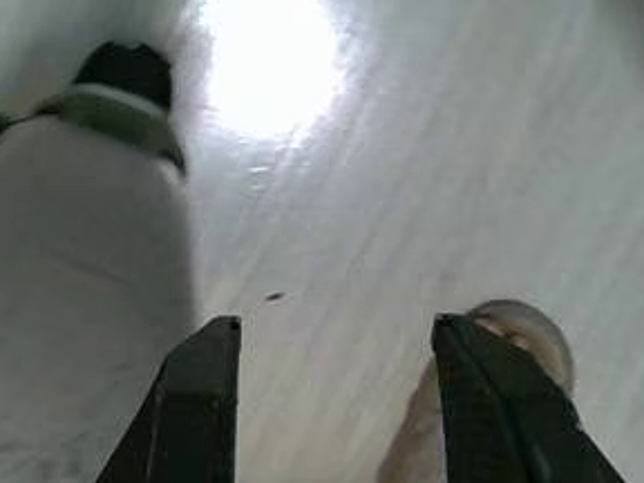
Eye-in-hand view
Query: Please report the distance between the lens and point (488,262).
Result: About 601 mm.
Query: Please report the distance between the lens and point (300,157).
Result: About 568 mm.
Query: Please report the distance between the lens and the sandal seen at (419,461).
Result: About 567 mm.
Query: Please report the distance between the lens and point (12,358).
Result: About 129 mm.
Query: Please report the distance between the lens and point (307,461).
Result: About 610 mm.
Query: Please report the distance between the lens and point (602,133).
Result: About 594 mm.
